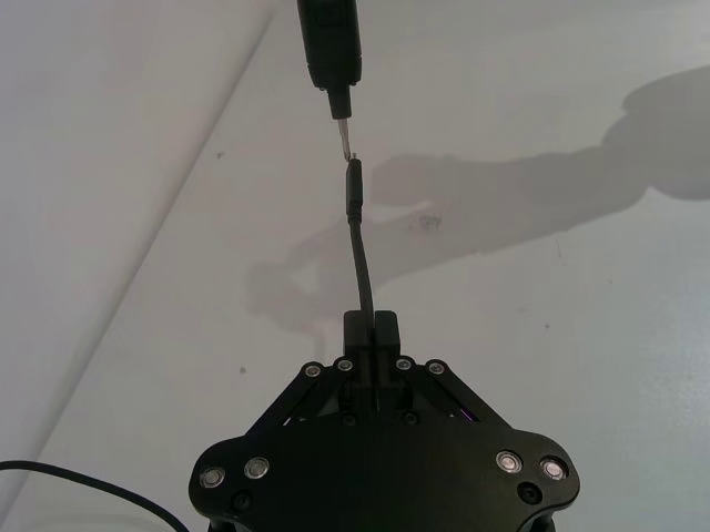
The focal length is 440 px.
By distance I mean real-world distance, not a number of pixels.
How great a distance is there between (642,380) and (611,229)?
0.375 feet

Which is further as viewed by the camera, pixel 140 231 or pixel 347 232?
pixel 140 231

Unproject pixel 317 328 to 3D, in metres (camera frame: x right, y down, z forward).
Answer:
(-0.026, 0.043, 0.312)

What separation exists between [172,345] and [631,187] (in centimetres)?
37.2

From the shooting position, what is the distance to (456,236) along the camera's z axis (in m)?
0.34

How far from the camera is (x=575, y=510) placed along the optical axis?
21.0cm

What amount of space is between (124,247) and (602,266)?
16.29 inches

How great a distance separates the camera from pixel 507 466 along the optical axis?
0.10 metres

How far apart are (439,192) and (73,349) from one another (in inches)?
13.21

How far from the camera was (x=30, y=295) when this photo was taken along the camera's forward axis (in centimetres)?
33.9

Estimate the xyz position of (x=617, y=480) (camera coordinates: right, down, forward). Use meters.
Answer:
(0.131, 0.106, 0.215)

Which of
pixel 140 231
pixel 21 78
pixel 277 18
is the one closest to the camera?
pixel 21 78

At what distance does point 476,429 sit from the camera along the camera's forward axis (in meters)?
0.11

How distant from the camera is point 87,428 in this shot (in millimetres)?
311

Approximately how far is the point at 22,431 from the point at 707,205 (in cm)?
52.2

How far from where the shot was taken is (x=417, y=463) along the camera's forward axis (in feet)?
0.34

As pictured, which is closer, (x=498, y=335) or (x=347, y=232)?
(x=498, y=335)

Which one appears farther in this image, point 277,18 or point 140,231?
point 277,18

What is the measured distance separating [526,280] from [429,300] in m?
0.07

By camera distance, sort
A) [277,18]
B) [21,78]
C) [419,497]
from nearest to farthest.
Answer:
1. [419,497]
2. [21,78]
3. [277,18]

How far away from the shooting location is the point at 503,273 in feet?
1.00

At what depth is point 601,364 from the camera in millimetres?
252

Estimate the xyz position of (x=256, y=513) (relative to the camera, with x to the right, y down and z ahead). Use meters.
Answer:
(-0.021, 0.052, 0.092)
